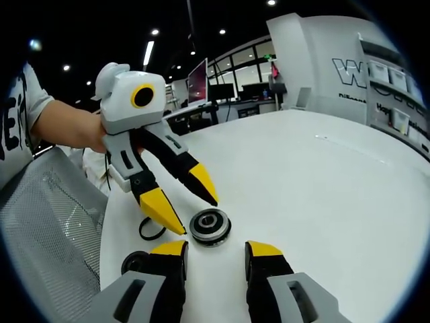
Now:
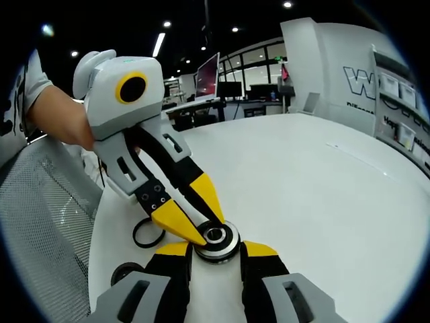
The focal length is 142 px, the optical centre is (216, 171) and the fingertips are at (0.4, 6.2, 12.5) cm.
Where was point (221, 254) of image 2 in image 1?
[213, 237]
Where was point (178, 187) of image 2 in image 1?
[178, 177]
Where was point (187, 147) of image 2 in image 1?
[185, 145]
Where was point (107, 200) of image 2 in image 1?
[114, 203]
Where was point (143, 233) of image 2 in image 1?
[147, 229]
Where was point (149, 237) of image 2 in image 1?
[152, 231]
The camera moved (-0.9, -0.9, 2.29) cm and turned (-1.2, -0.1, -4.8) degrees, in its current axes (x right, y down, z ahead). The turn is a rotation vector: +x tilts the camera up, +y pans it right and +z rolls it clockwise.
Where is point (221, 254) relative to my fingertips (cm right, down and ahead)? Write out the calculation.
Match in image 1: (213, 237)
Lens distortion: too large to triangulate
Depth ≈ 10.0 cm
Right of the camera ≈ 0.4 cm
Down from the camera ≈ 6.6 cm
Offset = (right, down, depth) − fingertips = (0.4, 6.6, 10.0) − (0.4, 6.2, 12.5) = (0.0, 0.4, -2.5) cm
Would closing now pinch that exact spot? maybe
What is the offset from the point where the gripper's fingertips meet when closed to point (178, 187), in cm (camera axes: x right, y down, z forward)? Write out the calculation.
Match in image 1: (178, 177)
Lens distortion: too large to triangulate
Depth ≈ 13.1 cm
Right of the camera = (x − centre x) × depth ÷ focal length = (178 − 216) × 13.1 ÷ 142 = -3.5 cm
Down from the camera = (y − centre y) × depth ÷ focal length = (187 − 171) × 13.1 ÷ 142 = 1.5 cm
Offset = (right, down, depth) − fingertips = (-3.5, 1.5, 13.1) − (0.4, 6.2, 12.5) = (-3.9, -4.7, 0.6) cm
Would closing now pinch that exact spot? no
